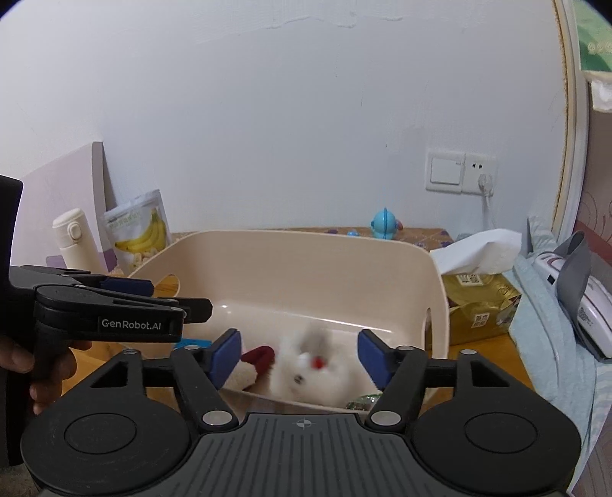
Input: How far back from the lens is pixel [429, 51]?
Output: approx. 40.2 centimetres
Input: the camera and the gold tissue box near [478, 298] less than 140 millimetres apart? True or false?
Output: false
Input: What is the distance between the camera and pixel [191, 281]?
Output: approx. 35.8 centimetres
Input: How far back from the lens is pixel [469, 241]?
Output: approx. 30.0 centimetres
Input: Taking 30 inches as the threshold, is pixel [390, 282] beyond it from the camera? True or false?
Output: false
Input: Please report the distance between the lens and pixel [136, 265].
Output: approx. 46.0 centimetres
